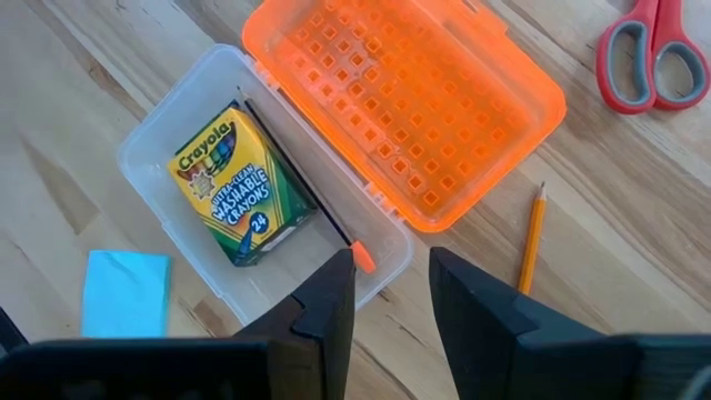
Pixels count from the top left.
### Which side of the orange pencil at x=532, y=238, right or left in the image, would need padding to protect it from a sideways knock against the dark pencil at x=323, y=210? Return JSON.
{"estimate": "left"}

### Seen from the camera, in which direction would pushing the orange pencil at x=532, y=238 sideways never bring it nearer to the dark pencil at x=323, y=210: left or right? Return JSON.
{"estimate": "right"}

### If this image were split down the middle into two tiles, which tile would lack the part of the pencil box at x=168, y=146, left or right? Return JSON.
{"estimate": "right"}

